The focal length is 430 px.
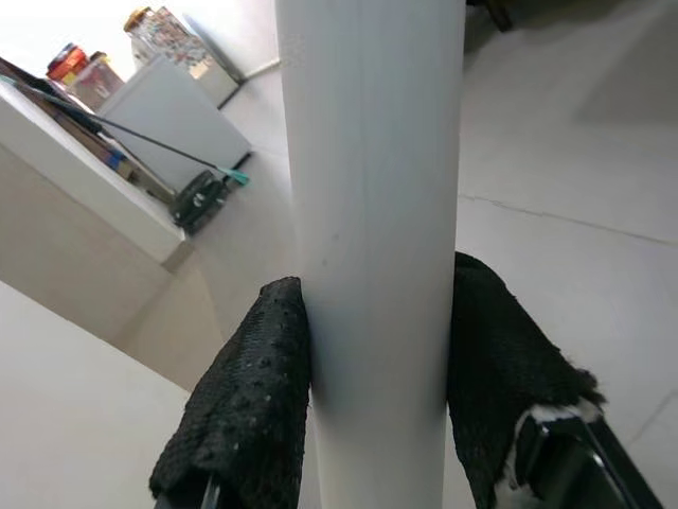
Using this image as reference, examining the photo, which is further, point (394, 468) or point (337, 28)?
point (394, 468)

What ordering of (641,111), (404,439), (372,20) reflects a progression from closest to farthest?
1. (372,20)
2. (404,439)
3. (641,111)

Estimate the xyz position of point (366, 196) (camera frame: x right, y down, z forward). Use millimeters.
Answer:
(4, -9, 67)

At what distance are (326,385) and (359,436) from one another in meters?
0.013

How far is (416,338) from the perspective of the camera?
0.074 meters

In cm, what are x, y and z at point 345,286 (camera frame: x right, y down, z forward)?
(0.0, 0.5, 7.3)

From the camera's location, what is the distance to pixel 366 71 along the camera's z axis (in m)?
0.062

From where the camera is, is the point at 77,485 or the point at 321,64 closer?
the point at 321,64

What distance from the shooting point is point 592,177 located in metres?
0.786

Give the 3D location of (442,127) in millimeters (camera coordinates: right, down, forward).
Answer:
(16, -20, 68)

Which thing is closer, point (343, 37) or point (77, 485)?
point (343, 37)

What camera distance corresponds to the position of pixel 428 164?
0.068 meters

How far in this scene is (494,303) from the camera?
0.073 m

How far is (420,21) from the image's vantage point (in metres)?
0.062

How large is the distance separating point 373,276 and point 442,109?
1.11 inches

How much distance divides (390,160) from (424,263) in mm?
18

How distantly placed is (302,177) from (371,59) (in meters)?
0.021

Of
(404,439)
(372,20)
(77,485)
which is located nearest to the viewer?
(372,20)

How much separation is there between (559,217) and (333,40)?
0.811 metres

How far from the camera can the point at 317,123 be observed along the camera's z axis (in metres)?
0.067

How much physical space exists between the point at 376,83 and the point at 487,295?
1.58 inches

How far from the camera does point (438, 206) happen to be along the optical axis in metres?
0.071

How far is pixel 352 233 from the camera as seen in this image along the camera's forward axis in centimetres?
6.9
